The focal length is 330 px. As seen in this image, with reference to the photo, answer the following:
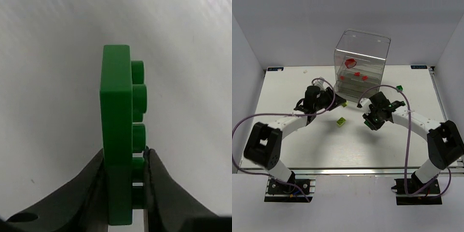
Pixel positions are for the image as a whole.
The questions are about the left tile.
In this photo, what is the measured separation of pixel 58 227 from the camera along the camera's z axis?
2.54 inches

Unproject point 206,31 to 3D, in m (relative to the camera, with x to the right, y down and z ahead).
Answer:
(0.049, -0.046, 0.178)

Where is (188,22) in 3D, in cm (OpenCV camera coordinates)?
(3.9, -5.0, 17.7)

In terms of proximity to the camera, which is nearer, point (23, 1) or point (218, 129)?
point (23, 1)

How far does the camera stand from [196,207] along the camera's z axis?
0.266ft

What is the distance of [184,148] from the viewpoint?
208mm

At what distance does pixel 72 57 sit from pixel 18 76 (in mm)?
34

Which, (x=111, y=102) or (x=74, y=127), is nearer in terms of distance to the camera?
(x=111, y=102)

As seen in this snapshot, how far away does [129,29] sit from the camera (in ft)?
0.59

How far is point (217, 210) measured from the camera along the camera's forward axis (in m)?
0.23

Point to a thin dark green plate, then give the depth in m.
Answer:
[118, 131], 0.105 m

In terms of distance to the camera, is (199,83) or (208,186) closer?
(199,83)

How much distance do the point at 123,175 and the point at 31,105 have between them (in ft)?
0.34

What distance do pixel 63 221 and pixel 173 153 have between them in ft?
0.48

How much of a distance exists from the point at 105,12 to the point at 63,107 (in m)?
0.06

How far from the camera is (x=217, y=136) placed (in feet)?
0.66

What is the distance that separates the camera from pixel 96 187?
0.330 feet

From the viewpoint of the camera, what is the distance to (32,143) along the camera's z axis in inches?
8.47
